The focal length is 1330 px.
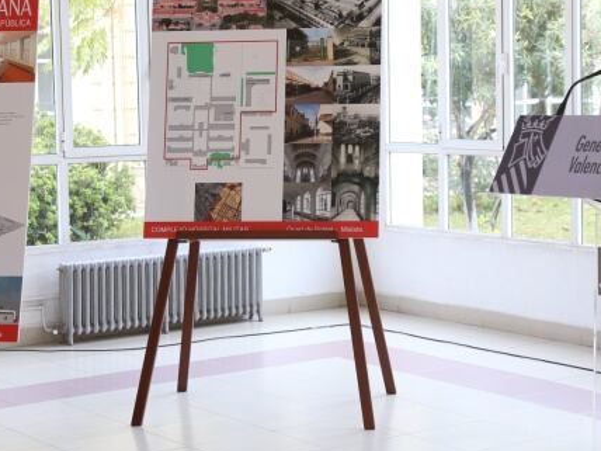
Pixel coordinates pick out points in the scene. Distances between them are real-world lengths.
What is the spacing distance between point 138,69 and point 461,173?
219 cm

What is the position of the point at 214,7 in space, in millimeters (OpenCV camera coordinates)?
(-388, -977, 5957)

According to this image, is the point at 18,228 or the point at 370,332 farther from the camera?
the point at 370,332

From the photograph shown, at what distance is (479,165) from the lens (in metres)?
8.41

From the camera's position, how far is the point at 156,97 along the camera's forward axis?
19.5 feet

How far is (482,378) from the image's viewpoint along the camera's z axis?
22.2 ft

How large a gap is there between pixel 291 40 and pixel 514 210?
2735mm

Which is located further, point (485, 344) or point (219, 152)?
point (485, 344)

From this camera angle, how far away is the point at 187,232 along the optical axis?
590 centimetres

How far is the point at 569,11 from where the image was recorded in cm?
764

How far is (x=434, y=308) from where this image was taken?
871 cm

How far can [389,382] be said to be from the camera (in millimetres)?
6410

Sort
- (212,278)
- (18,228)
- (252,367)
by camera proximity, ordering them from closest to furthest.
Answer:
(18,228) → (252,367) → (212,278)

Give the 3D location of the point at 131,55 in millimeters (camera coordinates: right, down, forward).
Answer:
(-1084, -1089, 8526)

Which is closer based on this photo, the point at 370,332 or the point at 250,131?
the point at 250,131

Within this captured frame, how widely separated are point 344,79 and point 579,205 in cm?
238

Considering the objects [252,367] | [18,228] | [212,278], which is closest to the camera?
[18,228]

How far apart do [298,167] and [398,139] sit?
3.34 meters

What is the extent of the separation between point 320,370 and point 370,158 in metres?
1.63

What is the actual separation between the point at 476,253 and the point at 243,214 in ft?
9.55

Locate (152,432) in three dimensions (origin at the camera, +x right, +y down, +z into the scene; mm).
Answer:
(-638, 889, 5768)

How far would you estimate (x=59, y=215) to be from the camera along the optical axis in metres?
8.30

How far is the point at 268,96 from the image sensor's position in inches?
230
